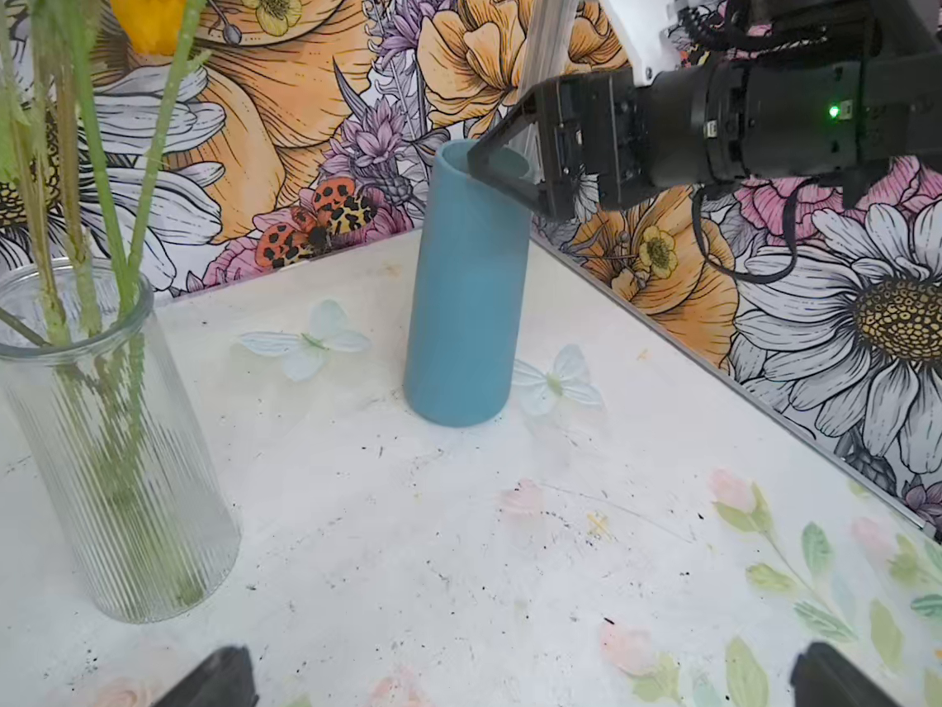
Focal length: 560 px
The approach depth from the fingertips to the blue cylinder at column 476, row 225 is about 33 cm.
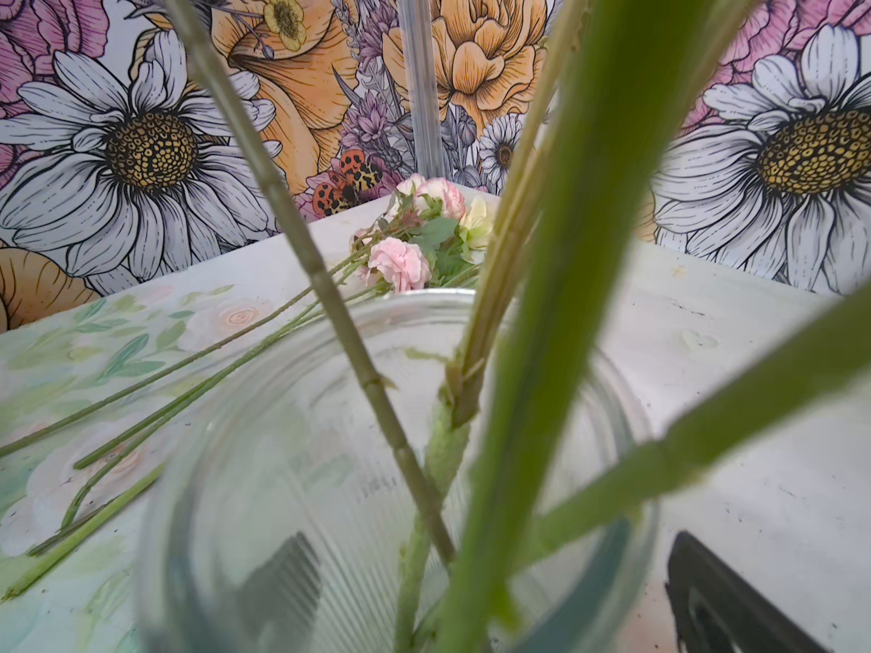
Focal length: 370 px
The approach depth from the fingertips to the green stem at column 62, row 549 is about 10 cm.
